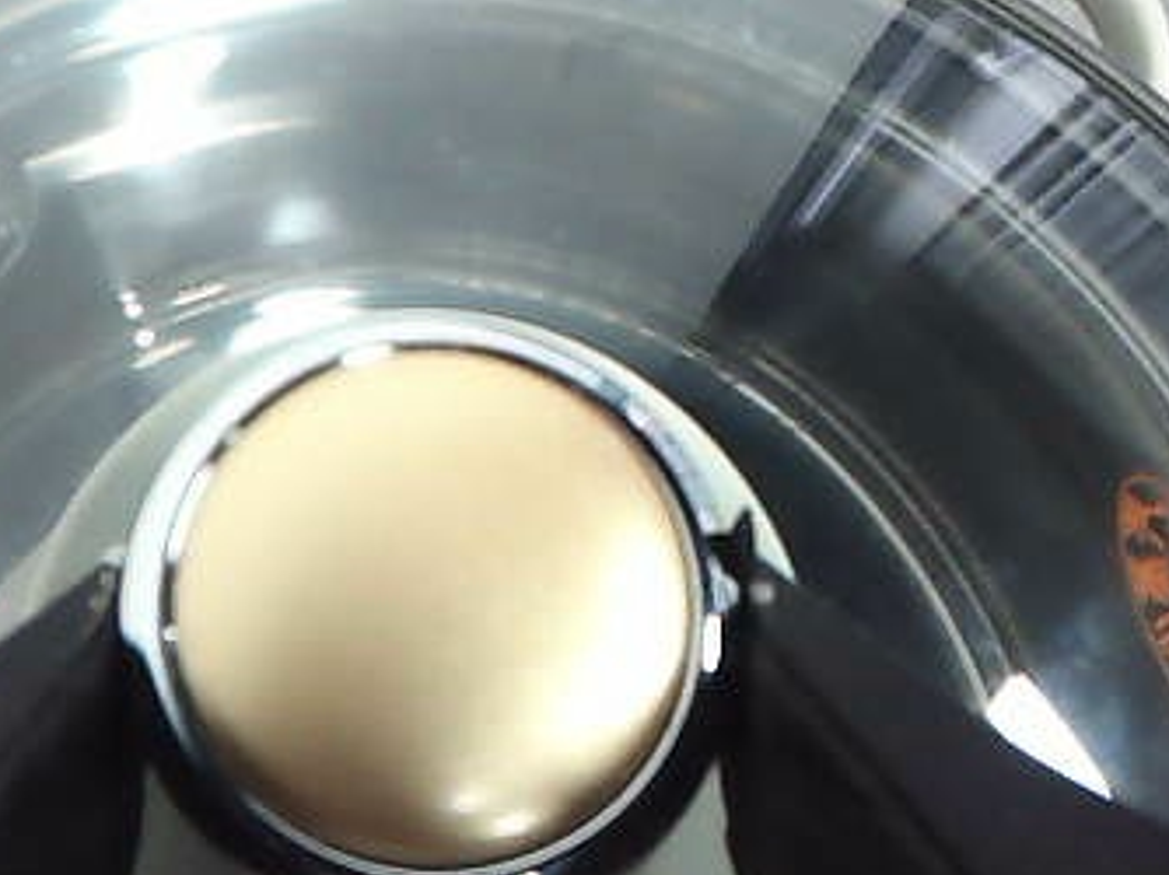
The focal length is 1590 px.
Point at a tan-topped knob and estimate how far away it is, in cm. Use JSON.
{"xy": [439, 572], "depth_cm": 10.7}
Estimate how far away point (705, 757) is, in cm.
10.8
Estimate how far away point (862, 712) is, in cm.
9.9
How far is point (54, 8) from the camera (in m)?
0.216
